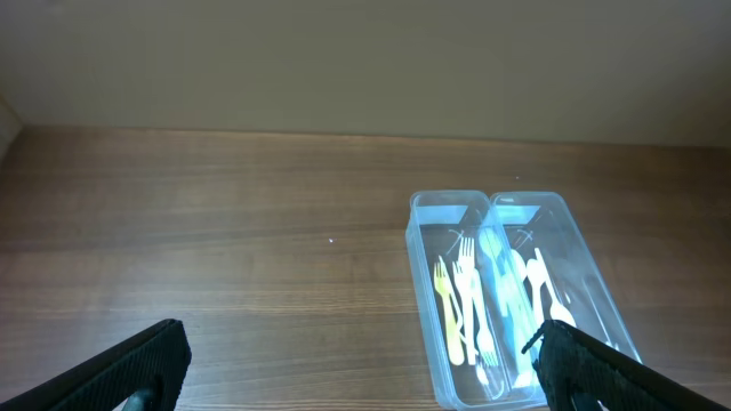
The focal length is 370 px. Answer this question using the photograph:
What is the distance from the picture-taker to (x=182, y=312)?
548 millimetres

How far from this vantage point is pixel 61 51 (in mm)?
588

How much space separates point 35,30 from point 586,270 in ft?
3.032

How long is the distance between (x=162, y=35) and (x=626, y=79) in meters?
0.824

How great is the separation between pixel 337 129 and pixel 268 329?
1.379 feet

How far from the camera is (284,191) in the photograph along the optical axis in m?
0.691

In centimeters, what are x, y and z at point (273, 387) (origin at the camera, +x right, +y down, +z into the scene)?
(-12.7, 24.8, 50.4)

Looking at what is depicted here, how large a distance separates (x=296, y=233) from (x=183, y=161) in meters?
0.272

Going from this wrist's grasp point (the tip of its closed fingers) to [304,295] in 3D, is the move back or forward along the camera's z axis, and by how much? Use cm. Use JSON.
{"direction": "forward", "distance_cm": 48.7}

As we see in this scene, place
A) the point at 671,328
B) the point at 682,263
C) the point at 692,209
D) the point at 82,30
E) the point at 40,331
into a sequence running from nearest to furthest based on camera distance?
the point at 40,331 → the point at 82,30 → the point at 671,328 → the point at 682,263 → the point at 692,209

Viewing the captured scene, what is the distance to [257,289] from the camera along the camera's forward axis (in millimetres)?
580

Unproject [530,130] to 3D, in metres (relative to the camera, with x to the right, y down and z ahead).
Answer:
(0.360, -0.166, 0.809)

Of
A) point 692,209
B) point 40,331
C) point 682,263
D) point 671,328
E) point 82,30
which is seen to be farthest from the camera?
point 692,209

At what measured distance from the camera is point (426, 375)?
53.4cm

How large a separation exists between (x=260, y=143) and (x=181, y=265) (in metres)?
0.288

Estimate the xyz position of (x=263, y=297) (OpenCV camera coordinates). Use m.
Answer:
(-0.160, 0.141, 0.574)

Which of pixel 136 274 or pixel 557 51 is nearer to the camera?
pixel 136 274

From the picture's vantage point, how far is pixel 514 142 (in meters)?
0.833

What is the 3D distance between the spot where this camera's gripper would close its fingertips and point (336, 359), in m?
0.479

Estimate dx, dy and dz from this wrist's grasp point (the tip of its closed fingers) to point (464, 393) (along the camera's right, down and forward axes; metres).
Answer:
(0.141, 0.233, 0.430)

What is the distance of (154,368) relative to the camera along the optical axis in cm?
8.1

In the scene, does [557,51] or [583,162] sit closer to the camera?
[557,51]

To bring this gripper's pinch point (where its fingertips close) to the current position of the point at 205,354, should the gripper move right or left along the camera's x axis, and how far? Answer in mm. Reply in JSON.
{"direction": "left", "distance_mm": 226}

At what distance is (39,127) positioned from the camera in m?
0.717

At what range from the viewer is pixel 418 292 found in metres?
0.587

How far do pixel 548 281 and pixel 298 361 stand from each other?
0.435 metres

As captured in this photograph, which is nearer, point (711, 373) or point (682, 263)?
point (711, 373)
